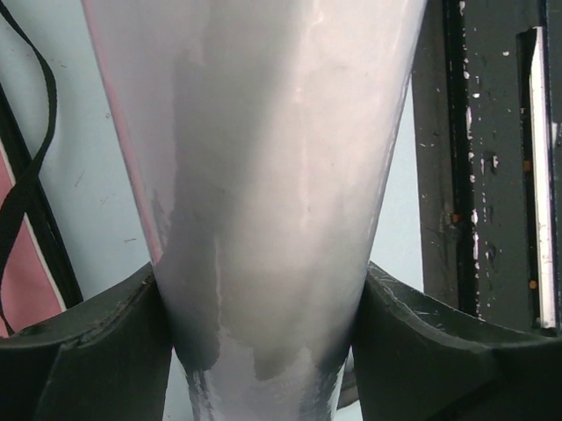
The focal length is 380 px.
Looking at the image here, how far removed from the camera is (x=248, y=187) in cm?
6.6

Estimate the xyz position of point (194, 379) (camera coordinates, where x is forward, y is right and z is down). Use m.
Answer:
(0.114, -0.027, 0.052)

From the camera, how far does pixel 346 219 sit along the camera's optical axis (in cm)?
7.6

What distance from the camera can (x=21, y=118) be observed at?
30.7 centimetres

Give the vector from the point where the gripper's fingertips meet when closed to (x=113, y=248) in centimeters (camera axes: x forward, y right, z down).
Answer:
(16.0, -13.3, 1.4)

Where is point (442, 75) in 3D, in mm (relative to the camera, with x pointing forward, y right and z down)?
(304, 128, -107)

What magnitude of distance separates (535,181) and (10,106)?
431mm

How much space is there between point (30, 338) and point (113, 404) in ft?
0.08

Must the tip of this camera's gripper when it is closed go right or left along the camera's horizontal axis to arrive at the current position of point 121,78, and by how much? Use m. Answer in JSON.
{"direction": "left", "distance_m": 0.020}

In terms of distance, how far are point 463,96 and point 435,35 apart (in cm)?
5.4

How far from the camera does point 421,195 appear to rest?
0.999 ft

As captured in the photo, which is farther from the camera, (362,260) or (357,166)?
(362,260)

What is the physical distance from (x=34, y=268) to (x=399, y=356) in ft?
0.99

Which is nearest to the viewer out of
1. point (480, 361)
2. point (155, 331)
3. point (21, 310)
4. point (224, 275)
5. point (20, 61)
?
point (480, 361)

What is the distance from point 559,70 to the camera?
292mm

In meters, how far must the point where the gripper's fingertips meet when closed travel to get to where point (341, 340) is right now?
0.05

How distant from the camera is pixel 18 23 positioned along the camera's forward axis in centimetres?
30.7

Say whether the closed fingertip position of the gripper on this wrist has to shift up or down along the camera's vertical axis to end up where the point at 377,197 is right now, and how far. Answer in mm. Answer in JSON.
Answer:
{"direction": "up", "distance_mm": 21}

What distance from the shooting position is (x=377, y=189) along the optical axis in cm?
8.0

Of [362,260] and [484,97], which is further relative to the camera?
[484,97]

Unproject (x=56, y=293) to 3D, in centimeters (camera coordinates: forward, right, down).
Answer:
(28.8, -17.6, 6.5)

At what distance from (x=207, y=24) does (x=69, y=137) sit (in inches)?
12.09

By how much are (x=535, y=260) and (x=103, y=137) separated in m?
0.36

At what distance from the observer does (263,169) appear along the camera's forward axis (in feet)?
0.21

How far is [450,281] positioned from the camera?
0.31 m

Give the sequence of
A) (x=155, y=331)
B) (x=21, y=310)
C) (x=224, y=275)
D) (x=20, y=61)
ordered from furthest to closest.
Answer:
(x=20, y=61) > (x=21, y=310) > (x=155, y=331) > (x=224, y=275)

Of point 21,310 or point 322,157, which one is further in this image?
point 21,310
